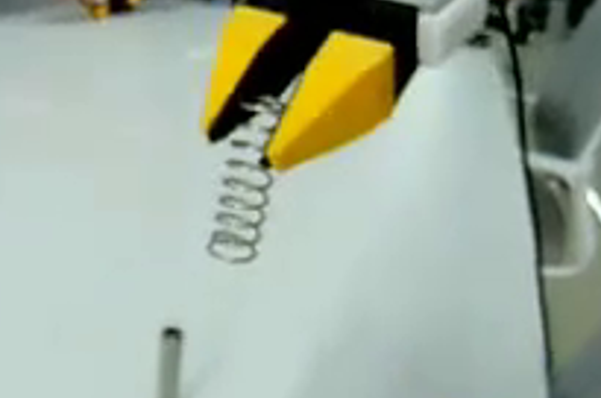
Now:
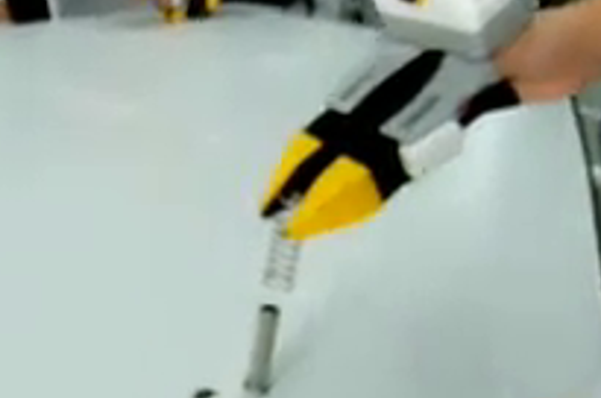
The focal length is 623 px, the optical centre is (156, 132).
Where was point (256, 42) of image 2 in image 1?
[180, 33]
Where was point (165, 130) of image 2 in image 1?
[79, 134]
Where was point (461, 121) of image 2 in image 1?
moved
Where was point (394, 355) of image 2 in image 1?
[311, 371]
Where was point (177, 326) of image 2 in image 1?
[84, 348]
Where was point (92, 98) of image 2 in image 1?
[7, 102]
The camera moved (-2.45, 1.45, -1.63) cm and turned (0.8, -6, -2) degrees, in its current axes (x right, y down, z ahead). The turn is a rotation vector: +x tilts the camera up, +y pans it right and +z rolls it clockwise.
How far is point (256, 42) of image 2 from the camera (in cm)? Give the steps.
In image 1: (180, 33)
Lens distortion: small
Without the rotation = (180, 33) rotated by (-0.8, 6, 2) degrees = (249, 43)
Disparity in x = 249 - 256 = -7 px, too small to triangulate
Estimated depth ~ 135.8 cm
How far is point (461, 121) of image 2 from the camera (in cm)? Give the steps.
In image 1: it moved, so can't triangulate
Estimated depth ~ 27.8 cm
